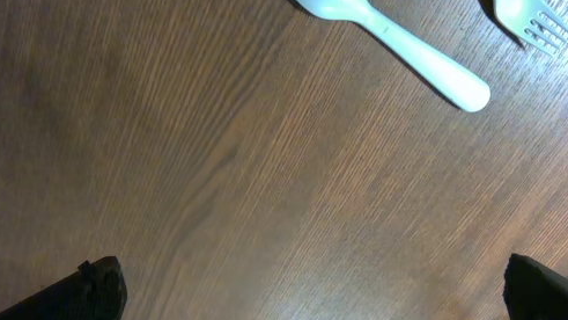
Prompt: distance camera the spot at pixel (441, 283)
Answer in millimeters.
Response: Approximately 318 mm.

Prompt: Checking: how far is the spot at pixel (258, 262) from my camera right now? Answer in millimeters.
Response: Approximately 303 mm.

Prompt: How far does the spot at pixel (265, 264) lie from the point of view of this shot? Answer in millimeters.
Response: Approximately 304 mm.

Prompt: quick q: the spot at pixel (398, 204) under 600 mm from the cam?
Response: Yes.

Prompt: Tell me if the spot at pixel (230, 230) is beyond 700 mm from the camera.
Response: No.

Prompt: Report the depth value at the spot at pixel (506, 181). Answer in millimeters.
Response: Approximately 273 mm.

